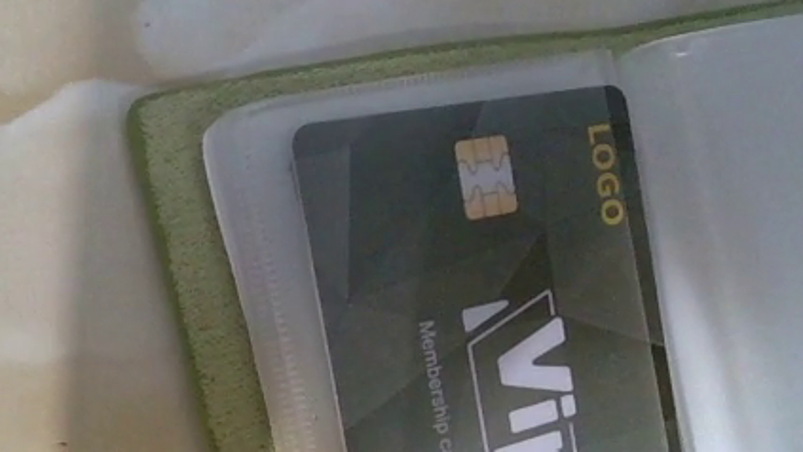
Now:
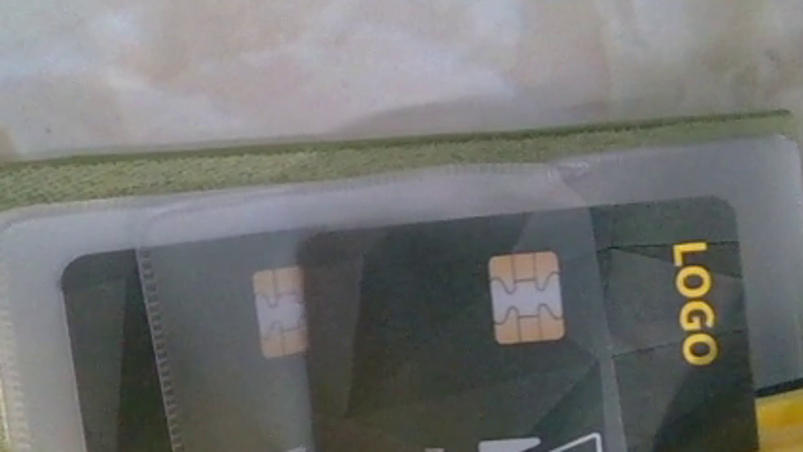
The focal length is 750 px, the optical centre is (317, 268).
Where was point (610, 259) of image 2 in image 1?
moved
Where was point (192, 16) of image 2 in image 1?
out of view
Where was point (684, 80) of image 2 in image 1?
out of view
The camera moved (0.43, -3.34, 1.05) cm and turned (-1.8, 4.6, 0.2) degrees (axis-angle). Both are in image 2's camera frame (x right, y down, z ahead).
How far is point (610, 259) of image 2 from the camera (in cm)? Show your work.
Match in image 1: it moved, so can't triangulate
Estimated depth: about 10.1 cm
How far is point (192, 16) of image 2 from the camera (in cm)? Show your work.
Match in image 1: out of view, so can't triangulate
Estimated depth: about 9.4 cm
